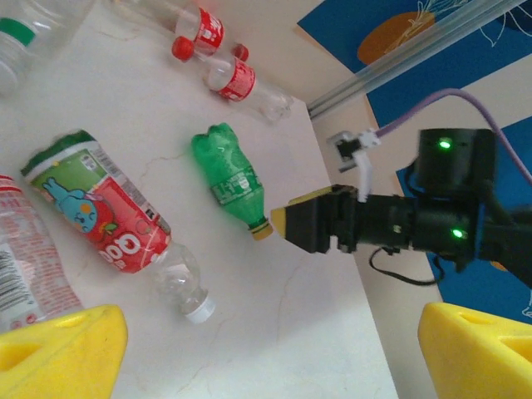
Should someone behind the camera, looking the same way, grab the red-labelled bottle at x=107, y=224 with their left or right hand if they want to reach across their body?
Right.
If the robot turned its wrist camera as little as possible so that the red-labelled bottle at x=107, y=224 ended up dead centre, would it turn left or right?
Left.
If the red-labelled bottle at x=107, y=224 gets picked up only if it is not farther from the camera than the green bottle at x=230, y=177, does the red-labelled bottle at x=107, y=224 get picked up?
Yes.
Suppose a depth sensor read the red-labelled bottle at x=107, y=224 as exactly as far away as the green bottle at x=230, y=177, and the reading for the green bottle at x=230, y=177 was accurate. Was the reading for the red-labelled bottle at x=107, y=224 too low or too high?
Too high.
